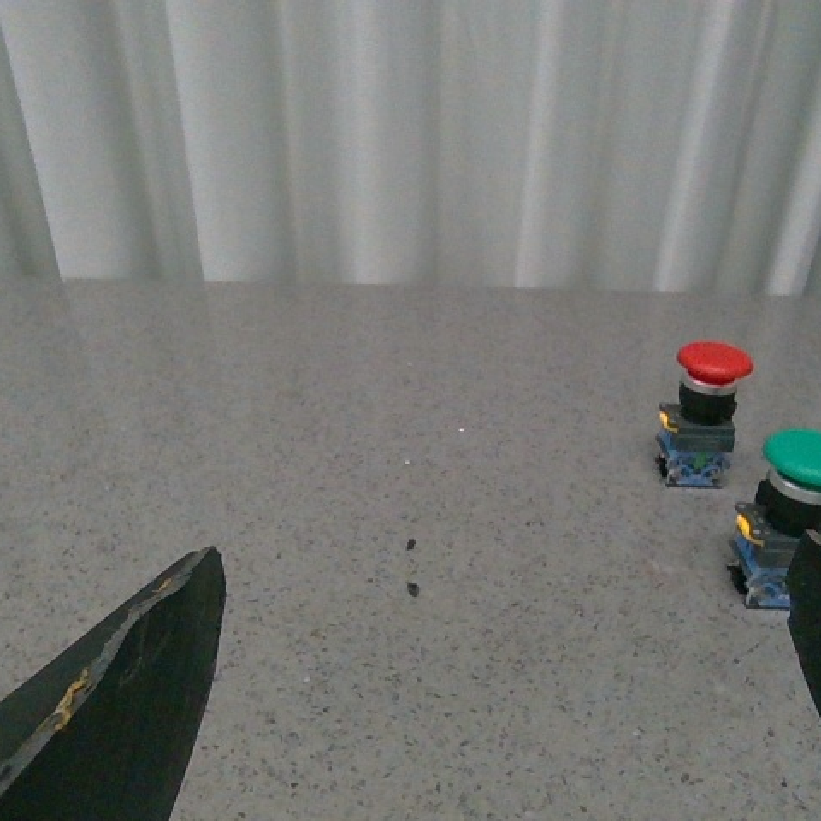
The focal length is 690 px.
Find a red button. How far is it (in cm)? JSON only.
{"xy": [715, 363], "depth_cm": 35.5}
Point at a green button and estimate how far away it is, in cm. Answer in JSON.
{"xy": [815, 460], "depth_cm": 27.2}
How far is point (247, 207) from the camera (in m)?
0.671
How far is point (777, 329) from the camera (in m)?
0.612
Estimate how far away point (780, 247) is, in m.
0.674
